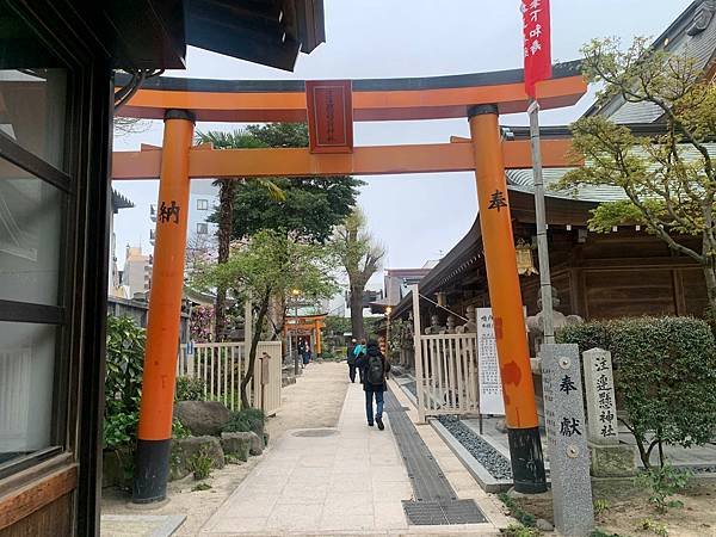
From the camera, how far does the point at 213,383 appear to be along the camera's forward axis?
9.16m

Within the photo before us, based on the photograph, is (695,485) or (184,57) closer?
(184,57)

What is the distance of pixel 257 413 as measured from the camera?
862 centimetres

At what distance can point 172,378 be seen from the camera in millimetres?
5777

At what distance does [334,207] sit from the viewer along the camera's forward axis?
2020cm

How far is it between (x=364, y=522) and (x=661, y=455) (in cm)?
320

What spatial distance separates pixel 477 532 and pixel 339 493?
5.95 ft

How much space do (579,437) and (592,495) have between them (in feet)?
2.69

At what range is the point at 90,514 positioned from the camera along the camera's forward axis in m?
2.34

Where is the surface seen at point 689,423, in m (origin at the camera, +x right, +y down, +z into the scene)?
(3.37, 1.57, 5.22)

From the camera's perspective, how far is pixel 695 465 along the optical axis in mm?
5941

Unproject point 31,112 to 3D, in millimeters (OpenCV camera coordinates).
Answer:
(-1389, -663, 2180)

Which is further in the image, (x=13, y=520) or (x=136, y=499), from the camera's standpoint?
(x=136, y=499)

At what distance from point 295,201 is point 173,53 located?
1631 centimetres

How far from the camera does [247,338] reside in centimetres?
941

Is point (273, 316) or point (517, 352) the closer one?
point (517, 352)

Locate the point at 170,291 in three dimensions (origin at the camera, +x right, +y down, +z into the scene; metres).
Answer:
(-2.13, 0.26, 5.81)

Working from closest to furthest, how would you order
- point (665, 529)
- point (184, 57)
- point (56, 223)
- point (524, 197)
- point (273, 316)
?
1. point (56, 223)
2. point (184, 57)
3. point (665, 529)
4. point (524, 197)
5. point (273, 316)

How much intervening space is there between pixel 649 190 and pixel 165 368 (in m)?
5.72

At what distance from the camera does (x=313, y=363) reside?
39156 millimetres

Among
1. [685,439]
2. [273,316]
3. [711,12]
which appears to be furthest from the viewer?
[273,316]

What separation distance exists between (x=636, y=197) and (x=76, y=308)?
539cm

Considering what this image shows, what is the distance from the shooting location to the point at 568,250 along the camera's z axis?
8.35 meters
